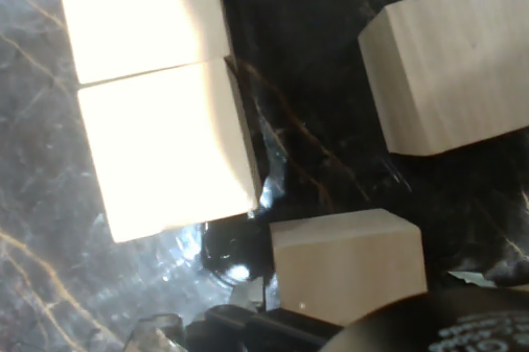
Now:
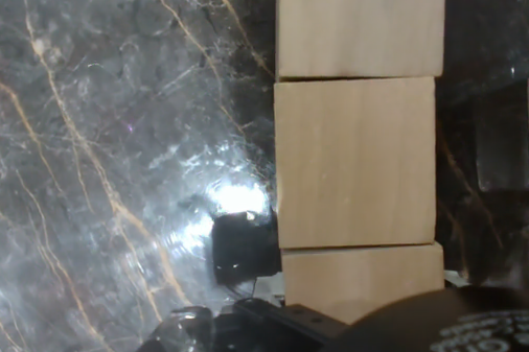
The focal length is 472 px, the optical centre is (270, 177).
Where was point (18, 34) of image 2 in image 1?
out of view
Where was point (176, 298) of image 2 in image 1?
[73, 310]
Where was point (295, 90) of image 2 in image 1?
[97, 91]
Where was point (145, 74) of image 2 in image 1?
[1, 106]
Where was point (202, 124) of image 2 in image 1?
[62, 141]
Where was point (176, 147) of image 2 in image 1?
[42, 168]
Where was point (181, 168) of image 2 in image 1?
[51, 186]
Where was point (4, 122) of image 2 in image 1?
out of view
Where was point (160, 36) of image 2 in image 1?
[7, 68]
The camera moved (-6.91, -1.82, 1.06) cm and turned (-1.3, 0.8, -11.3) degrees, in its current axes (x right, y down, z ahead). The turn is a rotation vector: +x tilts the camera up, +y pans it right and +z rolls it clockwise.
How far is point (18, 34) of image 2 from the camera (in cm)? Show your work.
Same point in image 1: out of view, so can't triangulate
Depth by eye ≈ 22.1 cm
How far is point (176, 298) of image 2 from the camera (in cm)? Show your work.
Same point in image 1: (73, 310)
Lens distortion: small
Corrected for the turn = (73, 310) rotated by (1.3, -0.8, 11.3) degrees = (45, 258)
Shift in x = 45 − 176 = -131 px
Pixels from centre = 45 − 270 = -225 px
Depth = (focal length × move right − pixels from centre × move ahead) / shift = (472 × (-6.91) − (-225) × 1.06) / (-131) = (-3261.52 − (-238.5)) / (-131) = -3023.02 / (-131) = 23.1 cm
